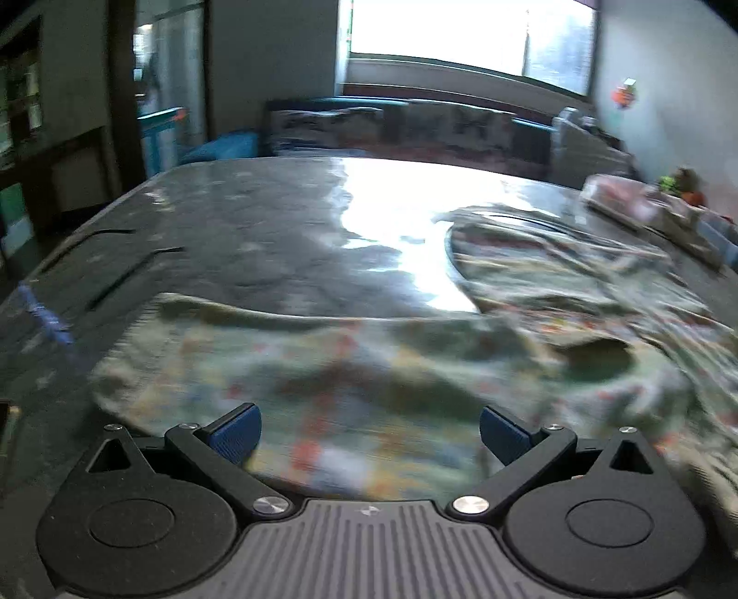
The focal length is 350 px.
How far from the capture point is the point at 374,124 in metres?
1.65

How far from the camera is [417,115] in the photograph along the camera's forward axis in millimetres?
1619

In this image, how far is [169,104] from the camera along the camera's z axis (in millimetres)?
3090

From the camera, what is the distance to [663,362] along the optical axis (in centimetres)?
18.2

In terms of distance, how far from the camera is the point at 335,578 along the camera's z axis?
4.1cm

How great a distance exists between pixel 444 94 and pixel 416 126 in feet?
2.06

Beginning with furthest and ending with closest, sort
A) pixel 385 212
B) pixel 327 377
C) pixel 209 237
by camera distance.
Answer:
1. pixel 385 212
2. pixel 209 237
3. pixel 327 377

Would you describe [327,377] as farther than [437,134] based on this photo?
No

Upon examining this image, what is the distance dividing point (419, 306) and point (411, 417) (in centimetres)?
9.8

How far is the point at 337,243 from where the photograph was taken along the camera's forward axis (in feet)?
1.00

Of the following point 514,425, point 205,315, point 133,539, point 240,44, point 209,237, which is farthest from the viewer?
point 240,44

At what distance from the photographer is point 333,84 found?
5.508 feet

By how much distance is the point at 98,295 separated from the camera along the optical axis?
0.750ft

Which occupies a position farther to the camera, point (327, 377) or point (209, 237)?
point (209, 237)

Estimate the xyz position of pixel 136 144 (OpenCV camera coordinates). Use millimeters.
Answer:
(-1886, -1366, 1953)

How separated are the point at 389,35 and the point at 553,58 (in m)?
1.42

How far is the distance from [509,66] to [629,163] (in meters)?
1.29

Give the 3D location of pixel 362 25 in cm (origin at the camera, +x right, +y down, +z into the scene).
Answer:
(-9.3, -231.9, 196.7)

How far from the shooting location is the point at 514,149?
1725mm

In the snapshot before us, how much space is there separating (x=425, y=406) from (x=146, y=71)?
15.253 feet

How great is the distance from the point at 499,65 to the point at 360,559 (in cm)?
315.3

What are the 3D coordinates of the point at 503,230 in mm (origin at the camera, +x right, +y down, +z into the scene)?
(140, -94, 340)

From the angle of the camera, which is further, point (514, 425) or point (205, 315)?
point (205, 315)
